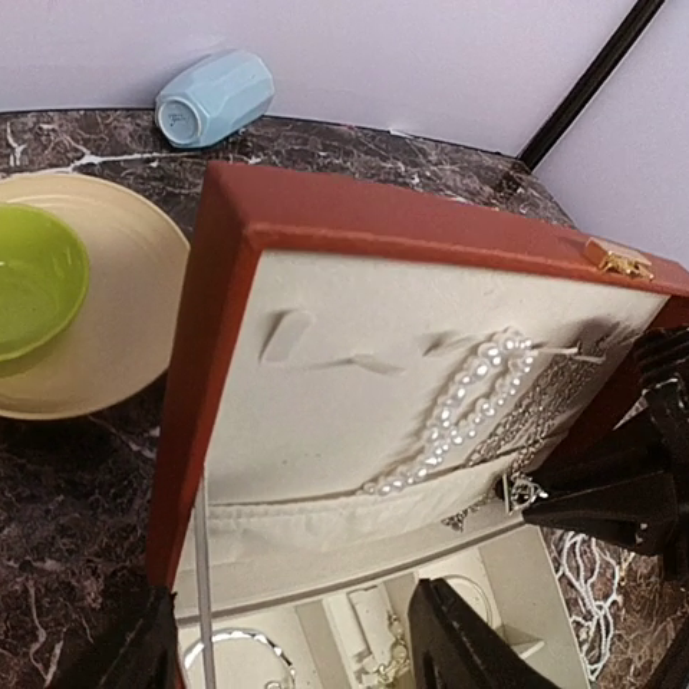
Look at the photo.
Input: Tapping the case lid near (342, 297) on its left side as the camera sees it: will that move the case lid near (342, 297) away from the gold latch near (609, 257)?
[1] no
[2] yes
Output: 1
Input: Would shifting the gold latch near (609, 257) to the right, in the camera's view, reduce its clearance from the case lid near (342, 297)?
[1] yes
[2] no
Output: 2
